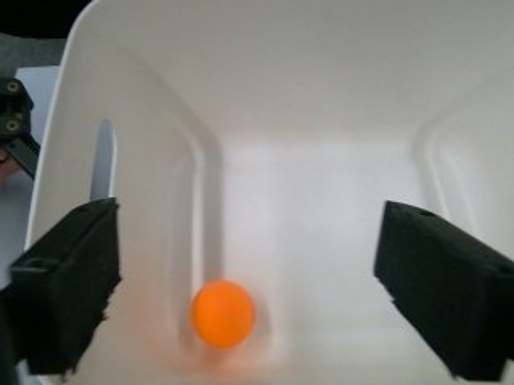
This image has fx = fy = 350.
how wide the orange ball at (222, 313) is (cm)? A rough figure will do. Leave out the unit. 4
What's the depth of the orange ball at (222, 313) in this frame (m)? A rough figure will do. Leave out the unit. 0.21
